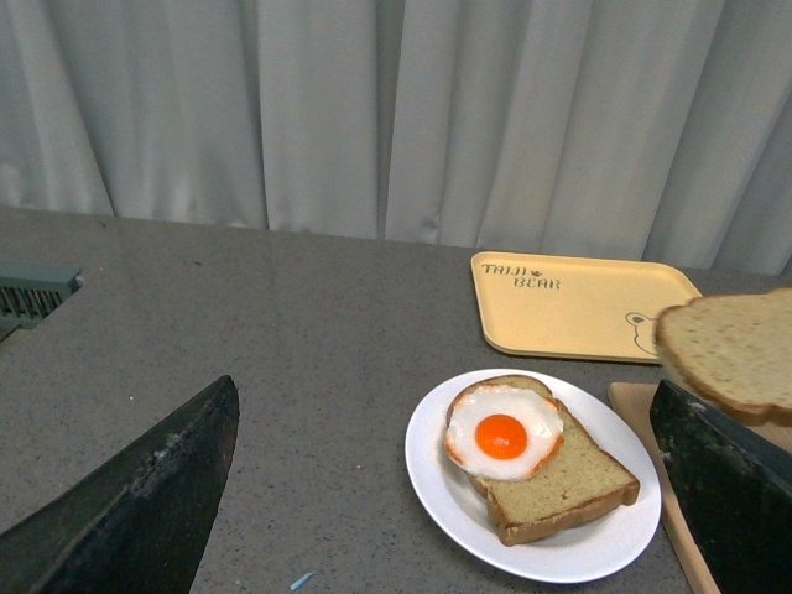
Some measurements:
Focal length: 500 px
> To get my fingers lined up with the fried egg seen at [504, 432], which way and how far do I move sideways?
2.9 in to the right
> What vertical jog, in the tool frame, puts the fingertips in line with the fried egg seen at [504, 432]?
8.2 in down
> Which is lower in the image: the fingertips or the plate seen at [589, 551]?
the plate seen at [589, 551]
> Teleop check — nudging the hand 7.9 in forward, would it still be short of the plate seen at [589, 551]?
no
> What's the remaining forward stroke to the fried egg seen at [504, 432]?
about 7.9 in
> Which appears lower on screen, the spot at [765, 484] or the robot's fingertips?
the spot at [765, 484]
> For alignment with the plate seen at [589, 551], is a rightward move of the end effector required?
yes
